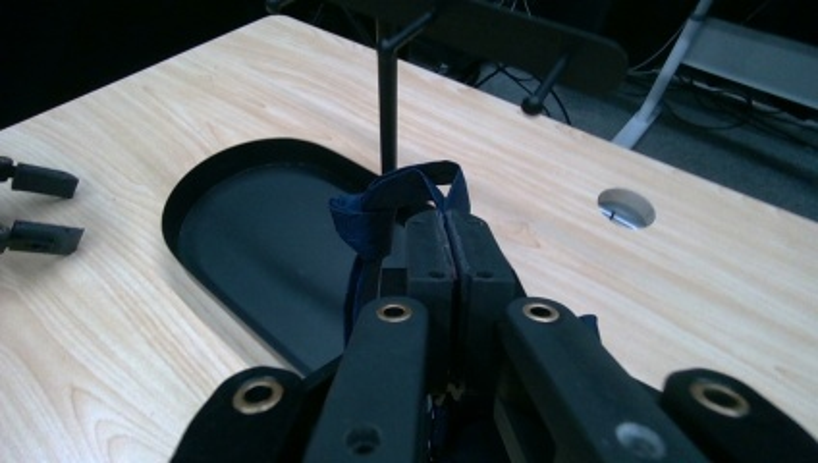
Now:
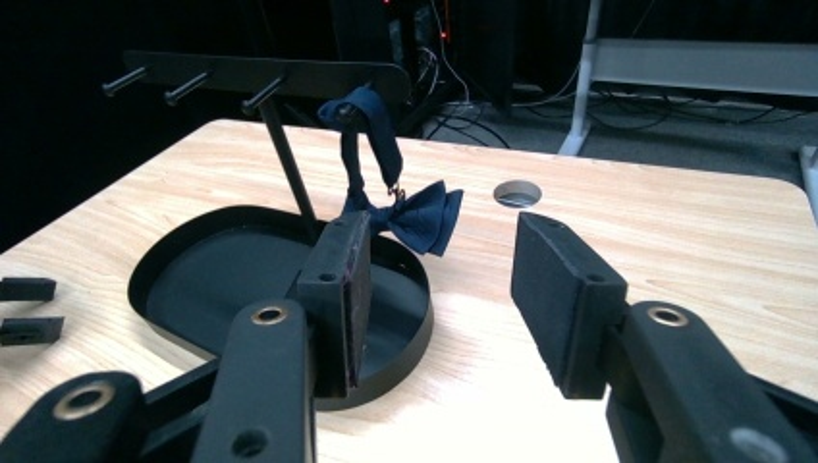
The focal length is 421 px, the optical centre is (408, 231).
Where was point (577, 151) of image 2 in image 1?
[638, 137]
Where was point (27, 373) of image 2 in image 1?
[37, 285]
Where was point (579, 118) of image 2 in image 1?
[652, 102]
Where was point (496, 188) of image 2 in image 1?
[601, 193]
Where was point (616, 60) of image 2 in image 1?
[718, 47]
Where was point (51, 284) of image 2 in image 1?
[72, 181]
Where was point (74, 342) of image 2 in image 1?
[92, 260]
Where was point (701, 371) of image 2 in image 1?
on the gripper
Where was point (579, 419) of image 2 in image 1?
out of view
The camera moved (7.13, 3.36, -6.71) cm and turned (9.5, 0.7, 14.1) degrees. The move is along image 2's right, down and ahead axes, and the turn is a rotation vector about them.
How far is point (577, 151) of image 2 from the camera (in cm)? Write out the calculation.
In image 1: (638, 137)
Lens distortion: small
With the camera's turn undone = (638, 137) rotated by (-9.5, -0.7, -14.1) degrees = (604, 158)
Shift in x = 604 − 577 = 27 px
Pixels from centre = 604 − 408 = 196 px
Depth = (focal length × move right − pixels from centre × move ahead) / shift = (421 × 7.13 − 196 × (-6.71)) / 27 = (3001.73 − (-1315.16)) / 27 = 4316.89 / 27 = 159.9 cm
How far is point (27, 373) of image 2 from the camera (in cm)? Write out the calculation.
In image 1: (37, 285)
Lens distortion: small
With the camera's turn undone = (37, 285) rotated by (-9.5, -0.7, -14.1) degrees = (42, 456)
Shift in y = 456 − 373 = 83 px
Pixels from centre = 456 − 231 = 225 px
Depth = (focal length × move down − pixels from centre × move ahead) / shift = (421 × 3.36 − 225 × (-6.71)) / 83 = (1414.56 − (-1509.75)) / 83 = 2924.31 / 83 = 35.2 cm
